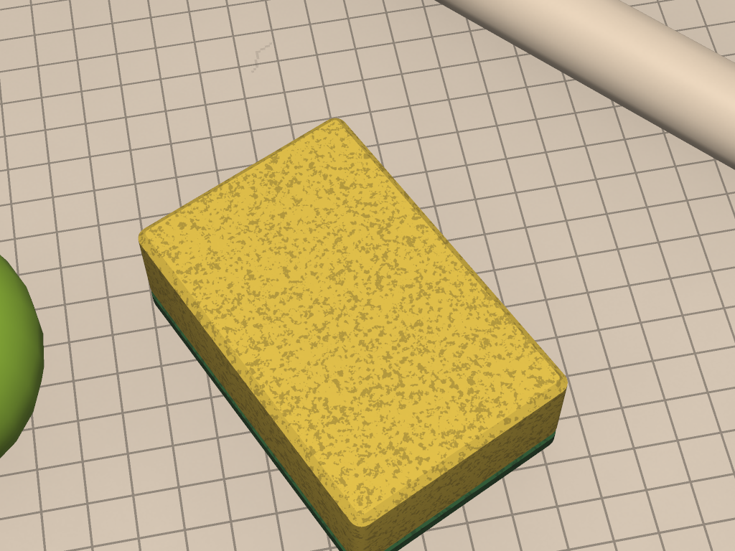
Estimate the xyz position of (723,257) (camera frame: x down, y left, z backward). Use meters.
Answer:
(-0.005, -0.094, -0.419)

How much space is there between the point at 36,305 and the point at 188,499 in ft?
0.224

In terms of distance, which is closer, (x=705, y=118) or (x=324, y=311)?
(x=324, y=311)

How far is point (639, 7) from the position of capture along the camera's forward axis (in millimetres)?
460

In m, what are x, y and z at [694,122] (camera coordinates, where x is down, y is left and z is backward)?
(-0.040, -0.086, -0.418)

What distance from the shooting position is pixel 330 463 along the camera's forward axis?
35.4 cm

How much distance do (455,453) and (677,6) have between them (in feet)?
0.566

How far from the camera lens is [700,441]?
39.3 centimetres

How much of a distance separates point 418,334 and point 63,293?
0.102 metres

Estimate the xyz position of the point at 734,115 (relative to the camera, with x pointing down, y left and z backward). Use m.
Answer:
(-0.042, -0.095, -0.413)

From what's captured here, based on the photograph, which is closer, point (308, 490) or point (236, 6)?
point (308, 490)

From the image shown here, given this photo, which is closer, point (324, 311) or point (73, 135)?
point (324, 311)

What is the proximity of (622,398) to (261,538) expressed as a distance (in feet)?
0.318

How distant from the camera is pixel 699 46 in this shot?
0.423 metres

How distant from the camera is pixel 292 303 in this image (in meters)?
0.374

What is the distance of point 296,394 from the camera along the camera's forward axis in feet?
1.189

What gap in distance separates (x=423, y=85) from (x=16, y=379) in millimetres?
151

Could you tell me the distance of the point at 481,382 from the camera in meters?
0.364

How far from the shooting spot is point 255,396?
365 mm

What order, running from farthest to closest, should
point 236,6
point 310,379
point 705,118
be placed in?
1. point 236,6
2. point 705,118
3. point 310,379

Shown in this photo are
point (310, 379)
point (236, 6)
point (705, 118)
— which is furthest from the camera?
point (236, 6)

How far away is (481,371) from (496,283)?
0.055 meters

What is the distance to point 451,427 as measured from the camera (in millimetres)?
358
